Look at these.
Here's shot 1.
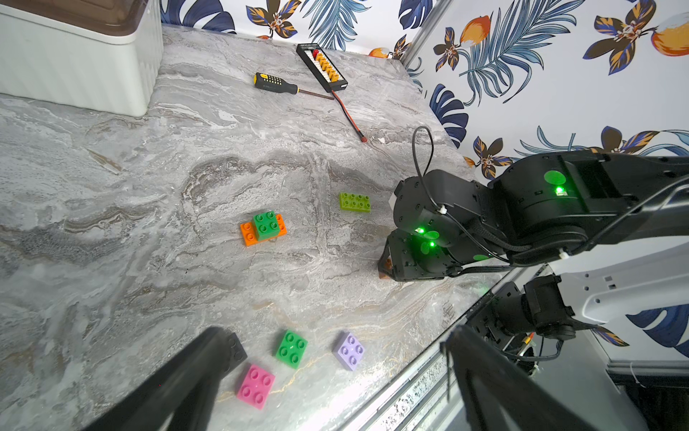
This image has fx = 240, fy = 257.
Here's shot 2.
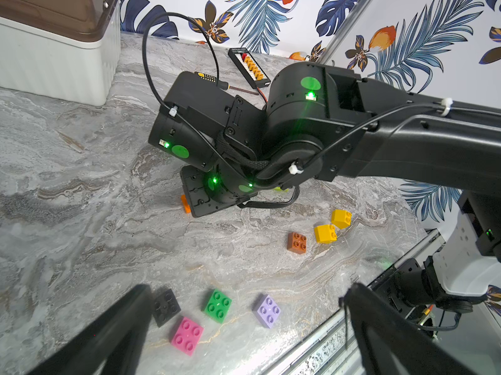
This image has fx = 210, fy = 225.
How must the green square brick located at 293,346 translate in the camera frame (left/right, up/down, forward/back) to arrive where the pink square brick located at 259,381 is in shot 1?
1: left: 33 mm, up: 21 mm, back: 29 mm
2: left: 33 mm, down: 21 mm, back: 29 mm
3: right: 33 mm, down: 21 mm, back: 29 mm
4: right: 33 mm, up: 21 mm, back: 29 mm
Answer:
2
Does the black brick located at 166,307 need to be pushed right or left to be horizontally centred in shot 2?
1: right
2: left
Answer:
1
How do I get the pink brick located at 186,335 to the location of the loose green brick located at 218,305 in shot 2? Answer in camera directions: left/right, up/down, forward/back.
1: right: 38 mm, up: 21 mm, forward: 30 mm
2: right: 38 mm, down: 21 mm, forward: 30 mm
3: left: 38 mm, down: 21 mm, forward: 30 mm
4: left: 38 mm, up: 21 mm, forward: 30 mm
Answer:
1
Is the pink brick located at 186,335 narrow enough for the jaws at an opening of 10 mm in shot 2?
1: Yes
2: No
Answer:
2
